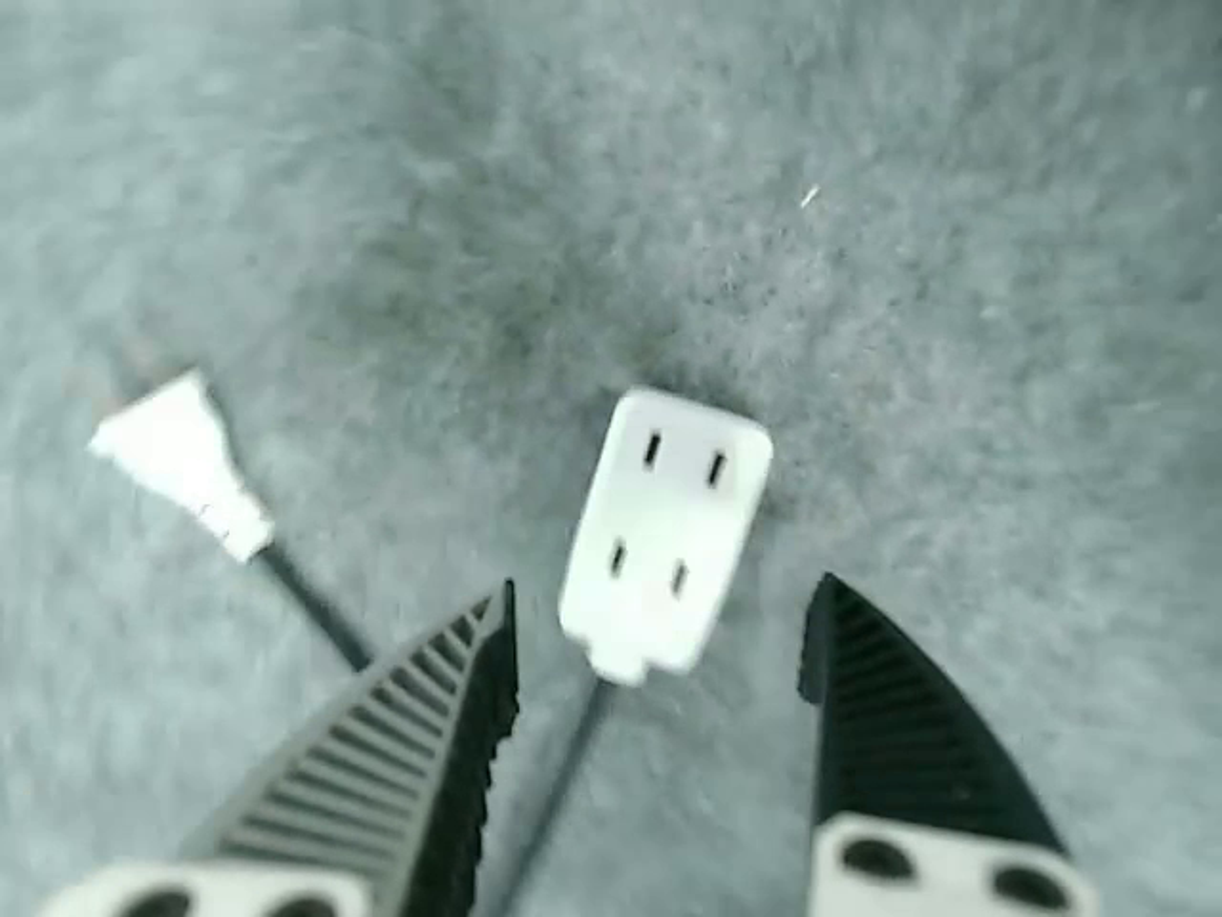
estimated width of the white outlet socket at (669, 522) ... 3.0 centimeters
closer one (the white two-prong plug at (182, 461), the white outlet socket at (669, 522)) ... The white outlet socket
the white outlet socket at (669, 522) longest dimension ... 5.8 centimeters
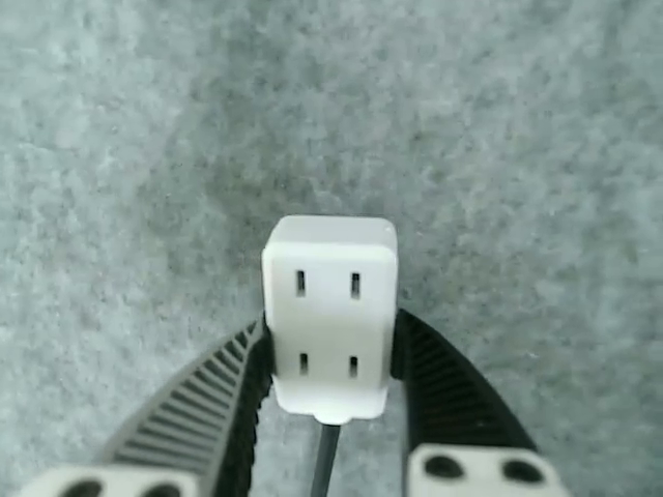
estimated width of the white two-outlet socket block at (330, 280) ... 3.1 centimeters
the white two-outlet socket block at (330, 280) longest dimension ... 5.5 centimeters
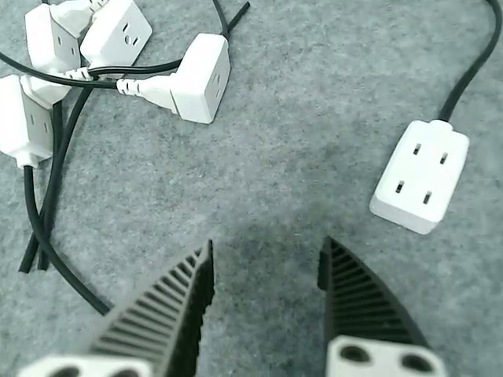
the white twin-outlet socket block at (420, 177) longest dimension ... 5.6 centimeters
